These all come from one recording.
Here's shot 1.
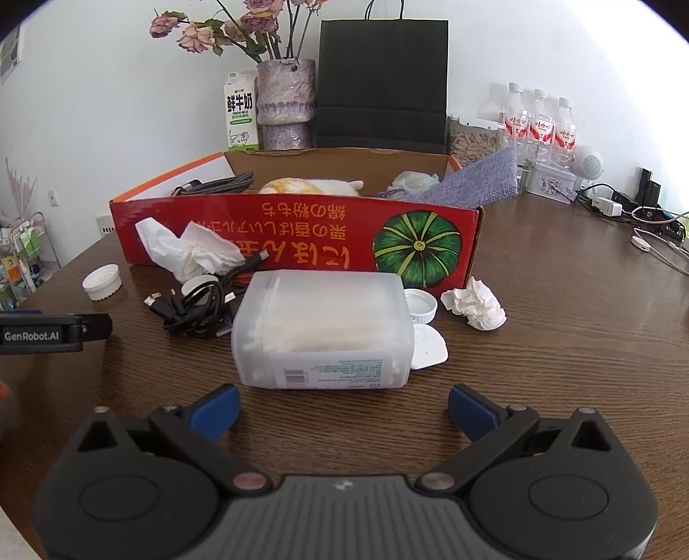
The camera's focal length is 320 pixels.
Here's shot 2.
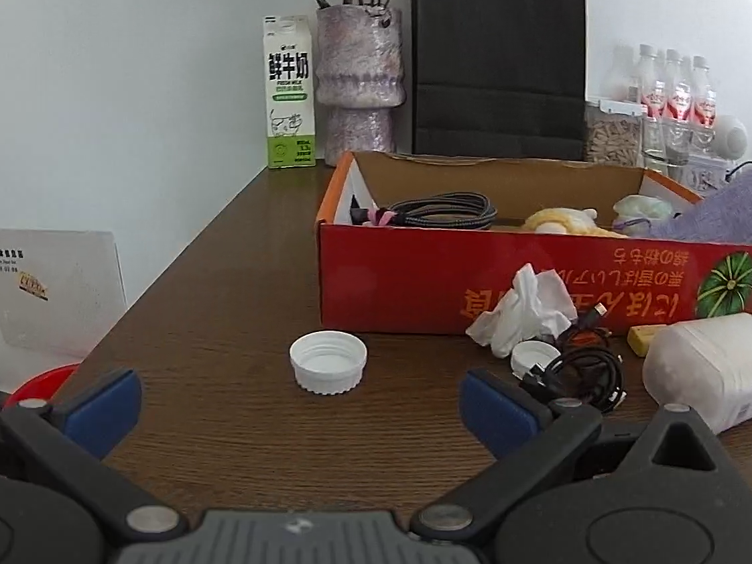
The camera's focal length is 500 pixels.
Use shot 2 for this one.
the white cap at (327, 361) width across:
4 centimetres
